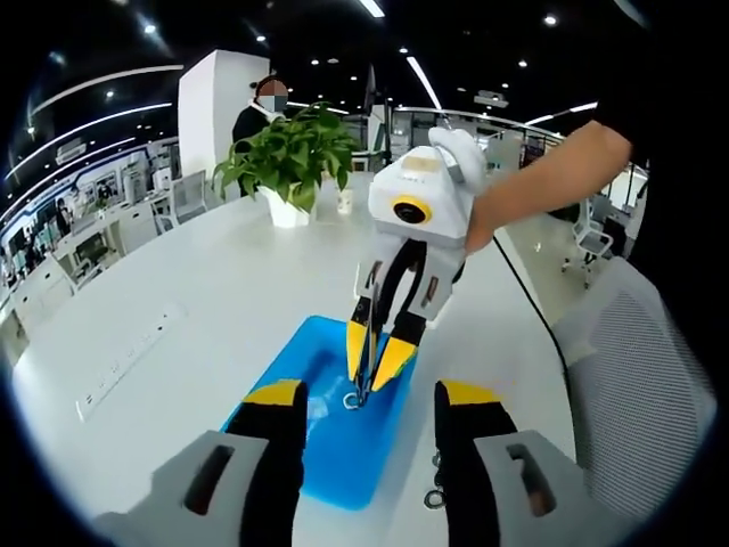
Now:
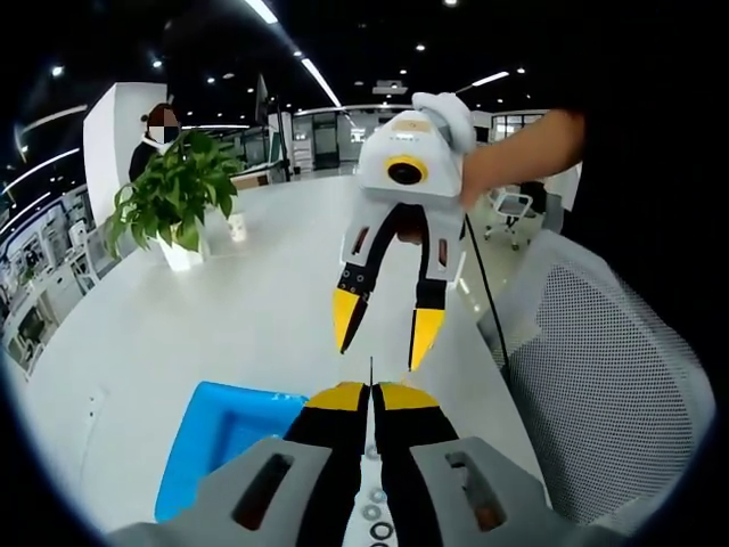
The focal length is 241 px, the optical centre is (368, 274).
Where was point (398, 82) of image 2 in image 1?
[499, 95]
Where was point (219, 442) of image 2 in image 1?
[313, 374]
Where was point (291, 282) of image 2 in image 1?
hidden
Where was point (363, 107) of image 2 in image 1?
[463, 114]
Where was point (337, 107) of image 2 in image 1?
[437, 110]
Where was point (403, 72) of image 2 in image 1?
[505, 86]
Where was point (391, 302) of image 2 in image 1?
[485, 294]
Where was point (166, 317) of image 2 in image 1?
[268, 262]
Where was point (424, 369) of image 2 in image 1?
[505, 352]
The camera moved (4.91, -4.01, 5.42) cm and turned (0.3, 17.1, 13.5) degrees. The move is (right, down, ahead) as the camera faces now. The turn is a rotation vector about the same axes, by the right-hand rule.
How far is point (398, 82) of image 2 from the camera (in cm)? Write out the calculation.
In image 1: (499, 95)
Lens distortion: too large to triangulate
Depth ≈ 406.9 cm
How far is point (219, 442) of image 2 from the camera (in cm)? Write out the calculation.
In image 1: (313, 374)
Lens distortion: too large to triangulate
Depth ≈ 16.1 cm
